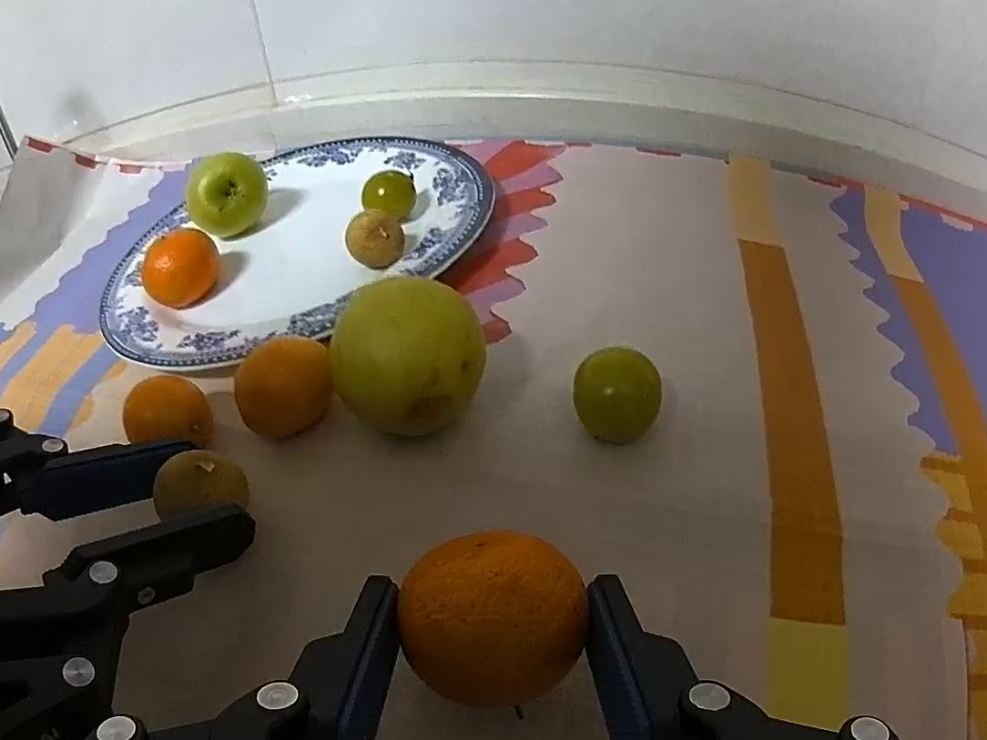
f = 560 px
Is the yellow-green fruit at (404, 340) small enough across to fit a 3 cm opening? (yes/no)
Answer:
no
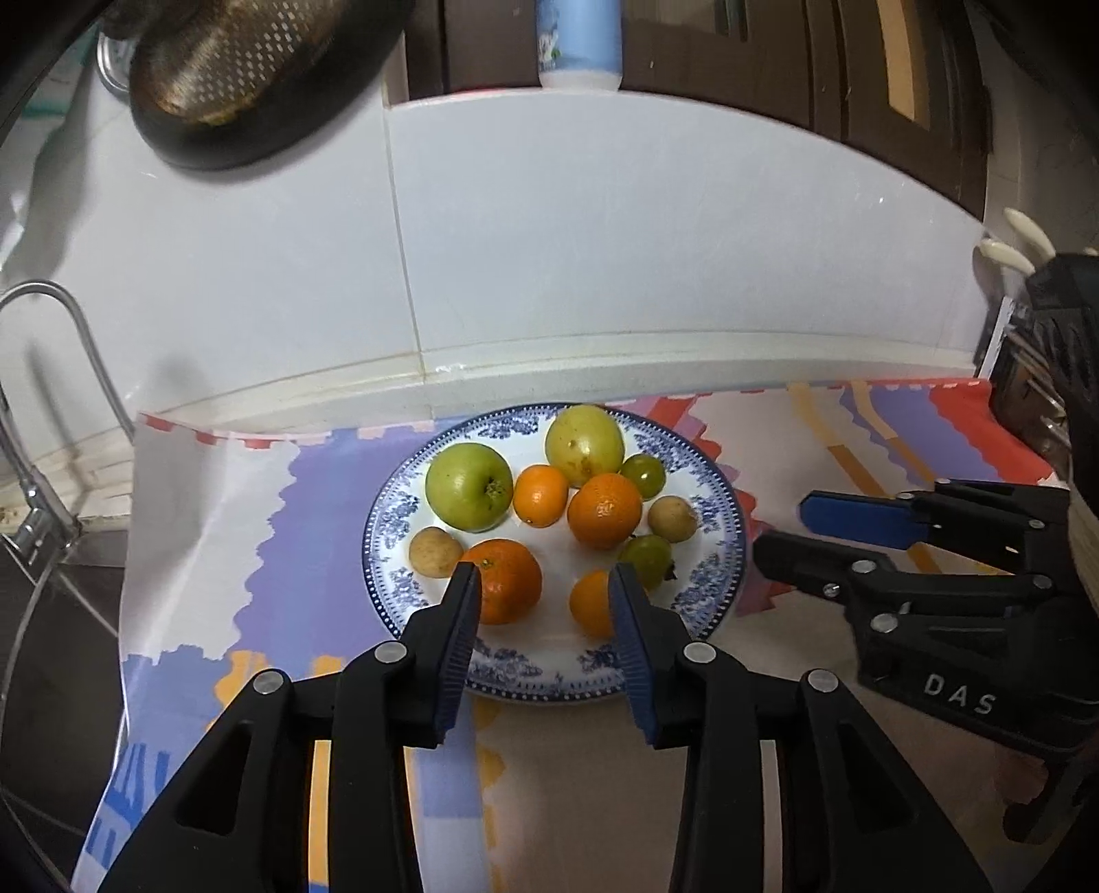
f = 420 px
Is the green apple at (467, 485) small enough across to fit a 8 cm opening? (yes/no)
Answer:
yes
